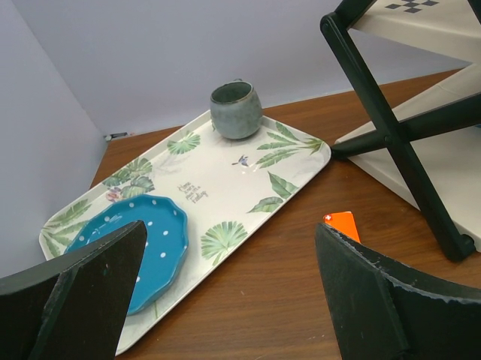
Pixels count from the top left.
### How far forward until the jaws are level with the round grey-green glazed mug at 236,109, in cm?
35.1 centimetres

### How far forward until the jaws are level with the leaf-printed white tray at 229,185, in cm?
24.0 centimetres

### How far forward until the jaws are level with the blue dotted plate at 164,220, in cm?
17.3 centimetres

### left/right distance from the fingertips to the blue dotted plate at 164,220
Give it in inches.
4.5 inches to the left

